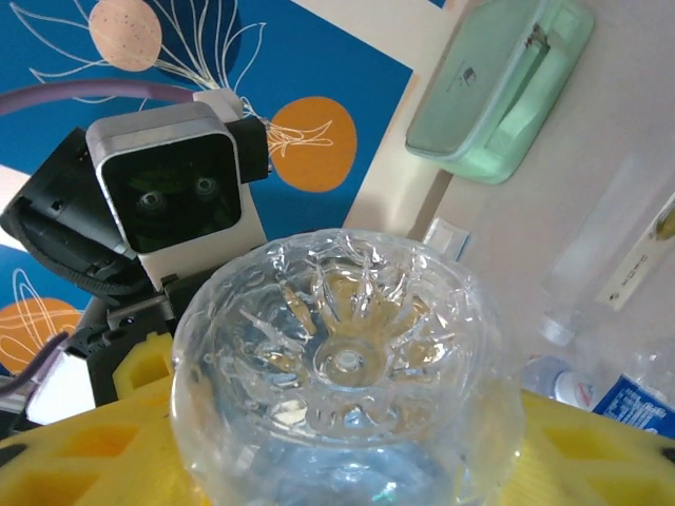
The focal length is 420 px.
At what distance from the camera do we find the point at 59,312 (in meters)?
0.71

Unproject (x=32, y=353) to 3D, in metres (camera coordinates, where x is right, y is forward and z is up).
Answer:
(-0.530, 0.717, -0.176)

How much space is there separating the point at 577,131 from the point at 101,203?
20.31 inches

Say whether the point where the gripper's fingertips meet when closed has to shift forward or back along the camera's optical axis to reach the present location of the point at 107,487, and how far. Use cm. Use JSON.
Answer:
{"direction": "back", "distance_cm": 4.0}

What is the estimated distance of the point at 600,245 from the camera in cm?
35.3

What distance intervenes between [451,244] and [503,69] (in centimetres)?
25.3

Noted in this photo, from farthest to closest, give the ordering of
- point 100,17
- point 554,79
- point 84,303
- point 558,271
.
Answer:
point 84,303 > point 100,17 > point 554,79 > point 558,271

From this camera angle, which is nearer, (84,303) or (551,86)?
(551,86)

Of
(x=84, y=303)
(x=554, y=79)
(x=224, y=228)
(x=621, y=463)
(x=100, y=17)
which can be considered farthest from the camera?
(x=84, y=303)

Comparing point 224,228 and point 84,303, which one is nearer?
point 224,228

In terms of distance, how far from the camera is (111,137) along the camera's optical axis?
12.4 cm

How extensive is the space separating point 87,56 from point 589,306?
72.3cm

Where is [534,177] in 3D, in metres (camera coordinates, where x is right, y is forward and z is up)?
(0.257, 0.534, 0.098)

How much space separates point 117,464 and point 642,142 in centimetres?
50.6

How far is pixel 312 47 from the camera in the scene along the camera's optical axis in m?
0.67

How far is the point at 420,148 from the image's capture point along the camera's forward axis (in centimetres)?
66.7

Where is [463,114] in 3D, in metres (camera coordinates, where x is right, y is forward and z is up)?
(0.178, 0.575, 0.193)

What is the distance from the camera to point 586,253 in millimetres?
361

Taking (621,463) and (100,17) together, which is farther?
(100,17)

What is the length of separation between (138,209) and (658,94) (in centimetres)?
49.9

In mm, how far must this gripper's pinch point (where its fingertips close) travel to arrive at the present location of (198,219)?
87

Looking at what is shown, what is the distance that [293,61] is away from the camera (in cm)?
66.9

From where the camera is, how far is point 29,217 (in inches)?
7.41

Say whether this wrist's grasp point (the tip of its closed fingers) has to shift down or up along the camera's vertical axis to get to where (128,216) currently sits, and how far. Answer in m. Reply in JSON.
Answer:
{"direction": "up", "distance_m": 0.046}

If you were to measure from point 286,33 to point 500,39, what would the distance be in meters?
0.32

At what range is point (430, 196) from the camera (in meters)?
0.78

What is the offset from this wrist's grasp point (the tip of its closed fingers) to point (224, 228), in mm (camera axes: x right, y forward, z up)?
(-42, 59, 43)
